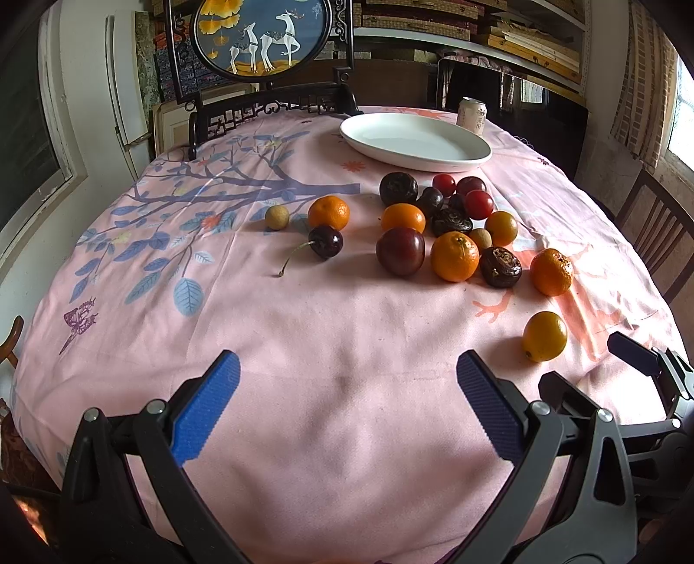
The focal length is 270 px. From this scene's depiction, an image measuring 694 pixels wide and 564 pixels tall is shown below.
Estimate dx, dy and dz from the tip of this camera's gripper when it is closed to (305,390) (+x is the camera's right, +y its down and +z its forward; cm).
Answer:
(-2.5, 3.4, 1.8)

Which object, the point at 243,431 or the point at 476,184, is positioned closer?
the point at 243,431

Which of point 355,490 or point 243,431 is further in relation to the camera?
point 243,431

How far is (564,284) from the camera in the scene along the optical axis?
0.177 metres

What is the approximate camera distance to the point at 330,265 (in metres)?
0.222

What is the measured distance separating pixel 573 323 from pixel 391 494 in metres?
0.207

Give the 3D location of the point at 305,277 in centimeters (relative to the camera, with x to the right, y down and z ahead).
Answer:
(-3.3, 0.2, 21.3)

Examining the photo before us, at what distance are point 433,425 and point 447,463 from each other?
0.026 metres

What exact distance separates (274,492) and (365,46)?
5.384 ft

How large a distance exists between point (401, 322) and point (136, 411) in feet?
0.664

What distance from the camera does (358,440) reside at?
0.415 ft

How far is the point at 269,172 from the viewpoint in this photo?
1.135 feet

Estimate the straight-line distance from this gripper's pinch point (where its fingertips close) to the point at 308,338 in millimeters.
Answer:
52

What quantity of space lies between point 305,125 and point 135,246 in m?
0.430

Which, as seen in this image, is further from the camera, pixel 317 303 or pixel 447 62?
pixel 447 62

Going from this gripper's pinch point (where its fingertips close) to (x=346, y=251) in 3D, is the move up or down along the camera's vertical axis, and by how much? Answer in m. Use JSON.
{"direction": "up", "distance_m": 0.056}

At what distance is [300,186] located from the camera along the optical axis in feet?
1.028

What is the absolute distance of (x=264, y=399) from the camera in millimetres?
143

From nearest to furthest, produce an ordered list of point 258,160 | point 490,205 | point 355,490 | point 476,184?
point 355,490 → point 490,205 → point 476,184 → point 258,160

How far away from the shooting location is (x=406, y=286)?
206 mm

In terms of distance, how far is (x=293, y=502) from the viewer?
9.9 cm

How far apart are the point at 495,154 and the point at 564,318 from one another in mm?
376

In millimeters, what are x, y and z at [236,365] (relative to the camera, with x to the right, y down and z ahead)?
(-50, 41, 108)

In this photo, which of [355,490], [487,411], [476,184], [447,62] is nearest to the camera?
[487,411]

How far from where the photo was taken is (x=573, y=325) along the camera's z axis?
172 mm

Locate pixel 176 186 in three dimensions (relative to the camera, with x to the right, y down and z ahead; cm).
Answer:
(-27.5, -14.3, 35.1)

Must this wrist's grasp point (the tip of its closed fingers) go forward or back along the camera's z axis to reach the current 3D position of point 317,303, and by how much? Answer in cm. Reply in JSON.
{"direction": "forward", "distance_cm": 6.3}
